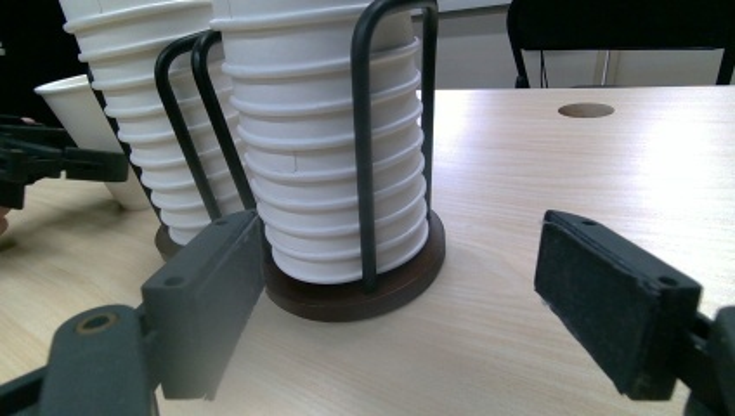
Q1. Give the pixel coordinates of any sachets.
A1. No sachets in view, so I can't say.

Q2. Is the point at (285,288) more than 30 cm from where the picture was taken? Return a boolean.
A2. False

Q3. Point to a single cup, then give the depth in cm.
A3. (82,111), 27.2 cm

